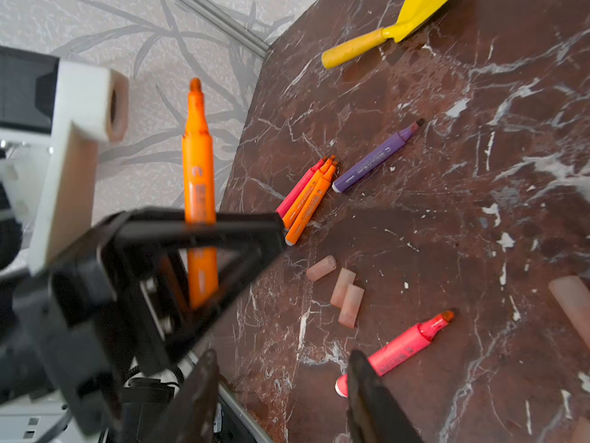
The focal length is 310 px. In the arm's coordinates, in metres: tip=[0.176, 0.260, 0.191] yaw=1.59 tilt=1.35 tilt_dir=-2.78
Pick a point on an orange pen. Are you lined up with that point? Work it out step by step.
Orange pen: at (197, 160)
Spot straight below the gripper: (538, 406)
Error right in the image ~ -0.024 m
Error up in the image ~ 0.085 m
Image right, in the arm's axes = (cos(yaw), sin(yaw)) = (cos(1.59), sin(1.59)) = (-0.019, 1.000)
Image up, in the arm's axes = (-sin(yaw), cos(yaw)) = (-1.000, -0.019)
Move = error right * image right + error up * image up = -0.024 * (-0.019, 1.000) + 0.085 * (-1.000, -0.019) = (-0.085, -0.026) m
Goal = tip + move = (0.176, 0.260) + (-0.085, -0.026) = (0.091, 0.234) m
Distance to move = sqrt((-0.085)**2 + (-0.026)**2) = 0.089 m
Lined up (within 0.02 m)? 0.089 >= 0.02, so no
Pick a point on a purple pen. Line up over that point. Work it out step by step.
Purple pen: at (377, 157)
Spot straight below the gripper: (538, 406)
Error right in the image ~ -0.046 m
Error up in the image ~ 0.217 m
Image right, in the arm's axes = (cos(yaw), sin(yaw)) = (cos(1.59), sin(1.59)) = (-0.019, 1.000)
Image up, in the arm's axes = (-sin(yaw), cos(yaw)) = (-1.000, -0.019)
Move = error right * image right + error up * image up = -0.046 * (-0.019, 1.000) + 0.217 * (-1.000, -0.019) = (-0.216, -0.050) m
Goal = tip + move = (0.176, 0.260) + (-0.216, -0.050) = (-0.040, 0.210) m
Distance to move = sqrt((-0.216)**2 + (-0.050)**2) = 0.222 m
Lined up before moving (within 0.02 m)? 0.222 >= 0.02, so no
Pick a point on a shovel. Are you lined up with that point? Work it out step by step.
Shovel: at (401, 18)
Spot straight below the gripper: (538, 406)
Error right in the image ~ 0.039 m, ignoring height (the point only appears left of the landing spot because of the viewpoint)
Error up in the image ~ 0.381 m
Image right, in the arm's axes = (cos(yaw), sin(yaw)) = (cos(1.59), sin(1.59)) = (-0.019, 1.000)
Image up, in the arm's axes = (-sin(yaw), cos(yaw)) = (-1.000, -0.019)
Move = error right * image right + error up * image up = 0.039 * (-0.019, 1.000) + 0.381 * (-1.000, -0.019) = (-0.382, 0.032) m
Goal = tip + move = (0.176, 0.260) + (-0.382, 0.032) = (-0.206, 0.292) m
Distance to move = sqrt((-0.382)**2 + 0.032**2) = 0.383 m
Lined up (within 0.02 m)? 0.383 >= 0.02, so no
